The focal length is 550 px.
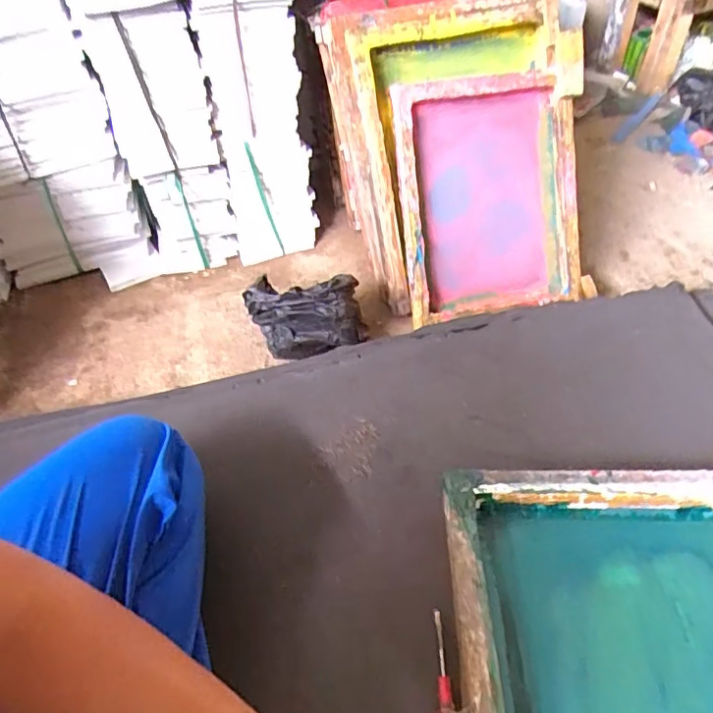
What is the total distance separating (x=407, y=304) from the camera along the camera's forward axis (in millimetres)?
954

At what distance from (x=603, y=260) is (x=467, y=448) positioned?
0.538m

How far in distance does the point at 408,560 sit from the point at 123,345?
2.013 feet

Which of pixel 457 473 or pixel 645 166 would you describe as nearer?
pixel 457 473

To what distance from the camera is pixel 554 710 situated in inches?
20.04

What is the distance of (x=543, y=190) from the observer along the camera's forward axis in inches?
35.38

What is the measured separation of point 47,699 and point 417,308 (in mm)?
716

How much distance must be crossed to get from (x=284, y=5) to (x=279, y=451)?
2.114 ft

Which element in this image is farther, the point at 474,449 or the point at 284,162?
the point at 284,162

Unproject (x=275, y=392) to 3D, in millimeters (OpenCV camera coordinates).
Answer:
(-112, 50, 763)

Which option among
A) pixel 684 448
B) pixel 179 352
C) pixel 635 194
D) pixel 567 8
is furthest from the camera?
pixel 567 8

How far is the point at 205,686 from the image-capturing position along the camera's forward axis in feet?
1.227

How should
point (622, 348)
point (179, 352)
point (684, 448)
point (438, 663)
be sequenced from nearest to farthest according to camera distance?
1. point (438, 663)
2. point (684, 448)
3. point (622, 348)
4. point (179, 352)

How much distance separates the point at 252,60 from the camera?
84.8cm

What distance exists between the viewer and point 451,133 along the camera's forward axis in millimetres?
858

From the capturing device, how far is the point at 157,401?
0.759 metres

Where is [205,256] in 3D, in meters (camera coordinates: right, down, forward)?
(-0.293, -0.194, 1.070)

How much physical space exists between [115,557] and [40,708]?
0.170 metres

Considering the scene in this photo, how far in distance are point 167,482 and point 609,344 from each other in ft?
2.005

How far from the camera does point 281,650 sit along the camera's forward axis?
569 millimetres

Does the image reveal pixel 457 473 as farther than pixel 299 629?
Yes

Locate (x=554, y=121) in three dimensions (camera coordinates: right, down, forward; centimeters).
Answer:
(31.2, -37.0, 86.6)

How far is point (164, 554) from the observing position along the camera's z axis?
1.681ft
